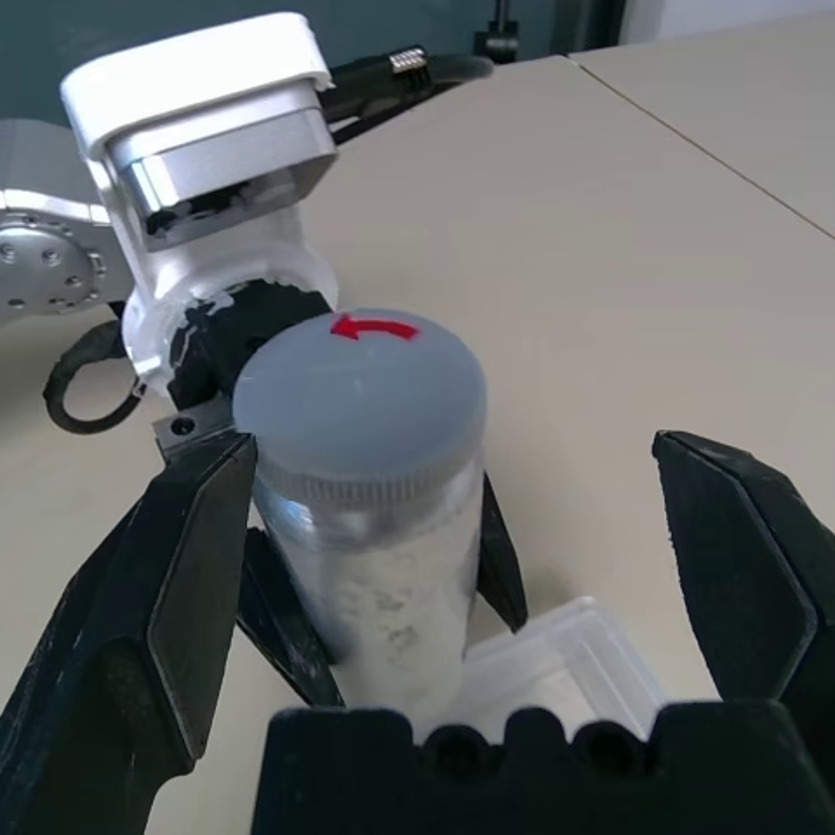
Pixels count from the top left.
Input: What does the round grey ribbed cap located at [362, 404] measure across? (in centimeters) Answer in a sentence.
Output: The round grey ribbed cap located at [362, 404] is approximately 4.6 cm in width.
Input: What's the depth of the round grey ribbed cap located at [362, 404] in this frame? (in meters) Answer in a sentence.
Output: The depth of the round grey ribbed cap located at [362, 404] is 0.122 m.
